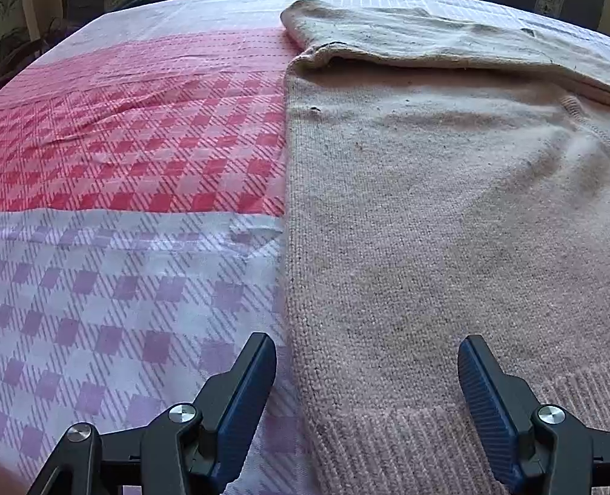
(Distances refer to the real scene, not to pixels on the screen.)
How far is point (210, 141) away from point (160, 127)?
49mm

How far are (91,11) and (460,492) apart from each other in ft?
5.899

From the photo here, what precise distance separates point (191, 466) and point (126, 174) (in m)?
0.181

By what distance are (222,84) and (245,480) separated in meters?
0.268

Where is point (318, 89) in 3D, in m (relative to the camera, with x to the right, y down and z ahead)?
(0.007, -0.109, 0.242)

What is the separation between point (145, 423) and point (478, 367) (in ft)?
0.366

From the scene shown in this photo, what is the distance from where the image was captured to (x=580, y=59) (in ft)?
0.997

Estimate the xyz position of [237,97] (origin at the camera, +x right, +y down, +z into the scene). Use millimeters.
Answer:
(-53, -109, 257)

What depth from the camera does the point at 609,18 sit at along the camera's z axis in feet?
3.138

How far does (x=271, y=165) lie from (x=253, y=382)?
12.9 centimetres

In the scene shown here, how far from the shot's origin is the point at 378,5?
1.408 ft

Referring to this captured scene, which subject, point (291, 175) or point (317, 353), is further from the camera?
point (291, 175)

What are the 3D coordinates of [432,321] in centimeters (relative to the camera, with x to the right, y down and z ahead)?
(4.6, 2.8, 13.0)

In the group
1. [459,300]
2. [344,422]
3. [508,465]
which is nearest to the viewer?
[508,465]

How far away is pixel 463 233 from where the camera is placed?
15.5 centimetres

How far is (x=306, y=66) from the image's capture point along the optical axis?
25.2 centimetres

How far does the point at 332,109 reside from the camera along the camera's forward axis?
0.225 metres

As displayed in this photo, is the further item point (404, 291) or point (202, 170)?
point (202, 170)

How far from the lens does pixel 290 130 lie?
20.7 centimetres

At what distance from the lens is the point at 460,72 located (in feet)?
0.862

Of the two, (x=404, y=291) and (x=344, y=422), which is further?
(x=404, y=291)

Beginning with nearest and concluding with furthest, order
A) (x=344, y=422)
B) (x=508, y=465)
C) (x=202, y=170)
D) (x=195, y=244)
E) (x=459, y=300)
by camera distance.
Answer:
(x=508, y=465) < (x=344, y=422) < (x=459, y=300) < (x=195, y=244) < (x=202, y=170)

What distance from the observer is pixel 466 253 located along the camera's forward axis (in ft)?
0.485
